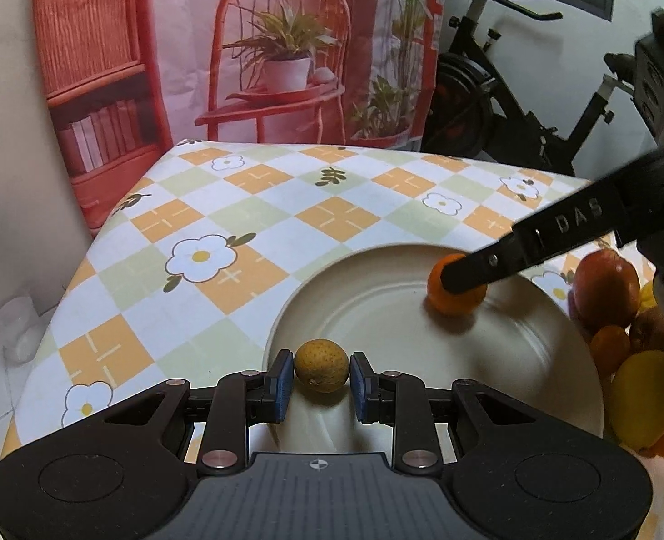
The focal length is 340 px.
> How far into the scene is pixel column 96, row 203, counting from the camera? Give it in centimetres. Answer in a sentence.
The camera is 52.9 cm from pixel column 96, row 203.
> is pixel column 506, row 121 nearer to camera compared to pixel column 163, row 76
no
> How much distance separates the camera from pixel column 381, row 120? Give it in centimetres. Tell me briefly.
Somewhere near 106.9 cm.
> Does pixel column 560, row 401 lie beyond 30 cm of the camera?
no
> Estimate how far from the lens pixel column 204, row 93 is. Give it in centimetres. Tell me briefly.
About 59.4 cm from the camera.
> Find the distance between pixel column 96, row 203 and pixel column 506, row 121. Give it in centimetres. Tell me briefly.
135.9 cm or so.
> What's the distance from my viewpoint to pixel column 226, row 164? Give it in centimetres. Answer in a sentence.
I'd say 37.6 cm.
